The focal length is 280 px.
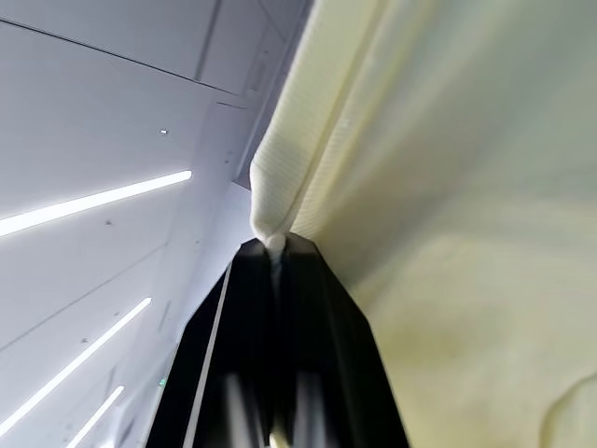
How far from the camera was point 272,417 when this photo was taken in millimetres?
65

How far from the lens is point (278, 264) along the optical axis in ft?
0.26

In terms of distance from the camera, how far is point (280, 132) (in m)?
0.08

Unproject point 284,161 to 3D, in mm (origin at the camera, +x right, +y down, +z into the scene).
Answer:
(-5, -22, 80)

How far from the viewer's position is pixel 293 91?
74 mm

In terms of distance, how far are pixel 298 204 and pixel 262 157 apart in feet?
0.06

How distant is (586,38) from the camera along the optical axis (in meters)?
0.11

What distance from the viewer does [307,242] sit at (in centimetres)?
7.7

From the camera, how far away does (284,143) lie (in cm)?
7.8

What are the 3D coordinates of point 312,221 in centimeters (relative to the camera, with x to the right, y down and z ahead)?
(0.3, -0.5, 8.7)

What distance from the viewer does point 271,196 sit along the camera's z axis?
0.08 m
